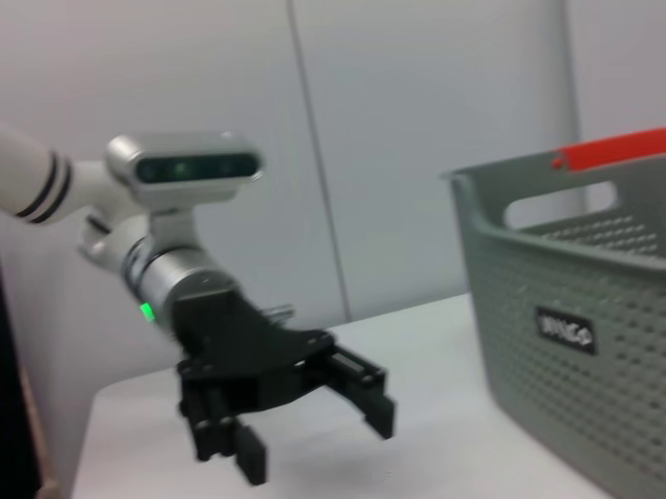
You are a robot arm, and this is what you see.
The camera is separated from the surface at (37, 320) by 73.5 cm.
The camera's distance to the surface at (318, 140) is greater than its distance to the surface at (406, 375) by 16.7 cm.
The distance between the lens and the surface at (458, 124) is 81.9 cm.
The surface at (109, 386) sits 73.2 cm from the camera.
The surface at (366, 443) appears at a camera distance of 49.7 cm.
